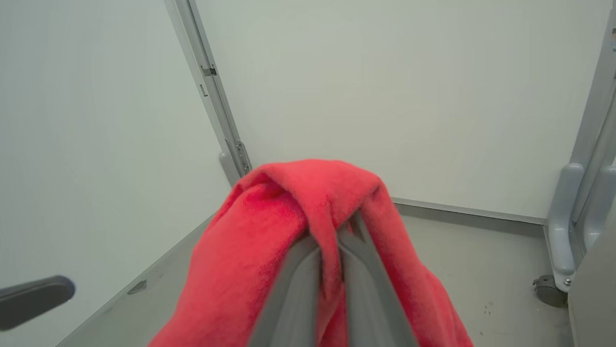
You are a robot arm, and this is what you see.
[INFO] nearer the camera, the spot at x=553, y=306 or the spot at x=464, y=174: spot at x=553, y=306
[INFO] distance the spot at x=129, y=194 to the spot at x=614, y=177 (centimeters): 110.1
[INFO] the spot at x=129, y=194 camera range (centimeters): 71.8
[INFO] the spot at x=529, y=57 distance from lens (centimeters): 51.3
